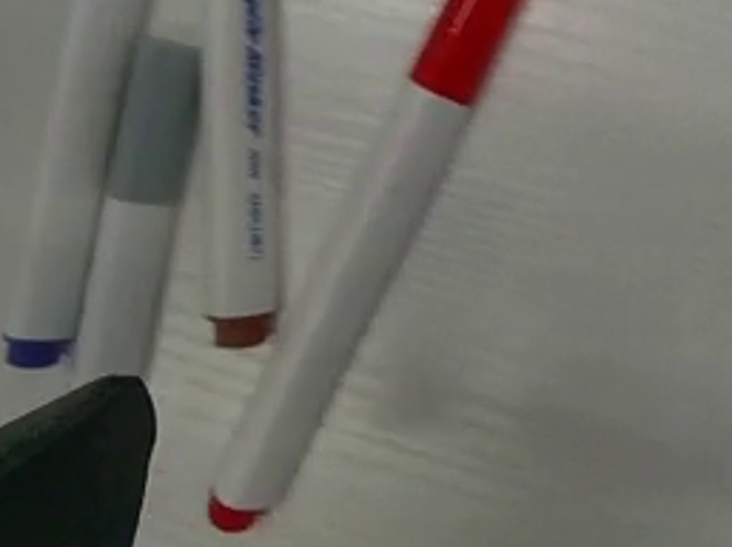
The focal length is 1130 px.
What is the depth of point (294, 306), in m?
0.211
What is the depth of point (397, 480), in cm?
21.3
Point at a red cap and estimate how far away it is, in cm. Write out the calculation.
Pixel: (477, 18)
Opposite edges: (446, 0), (509, 32)
Span in pixels = sqrt((509 - 446)^2 + (32 - 0)^2) = 71 px
Actual span: about 1.2 cm
Distance = focal length * actual span / span in pixels = 1130 * 1.2 / 71 = 19.1 cm
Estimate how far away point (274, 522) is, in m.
0.218
